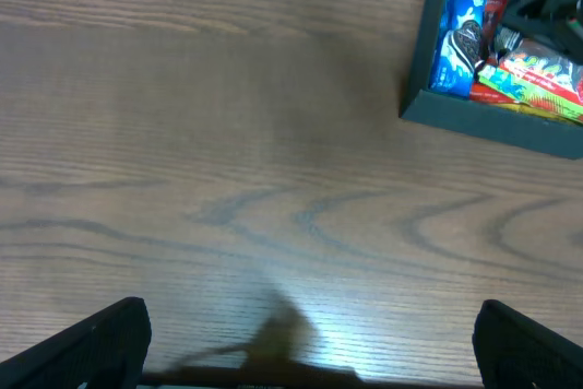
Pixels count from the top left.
1. Does the box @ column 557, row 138 appear on the left or right relative to the tool tip? Answer in a sentence.
Compared with the jaws, the box is off to the right.
2. How much more must the gripper move forward for its fingers to be level with the box? A rough figure will do. Answer in a sentence.
In the gripper's forward direction, the gap from the tips to the box measures 11 inches.
3. Find the left/right offset of the blue Oreo pack relative to the tips of the gripper. A rough figure will do. Answer in a sentence.
In the left-right direction, the blue Oreo pack is displaced from the claw by 5 inches to the right.
4. Project the fingertip-to-blue Oreo pack vector onto the approach axis: how long is it? A rough figure will do. Answer in a sentence.
The approach-axis offset between the TCP and the blue Oreo pack is 11 inches.
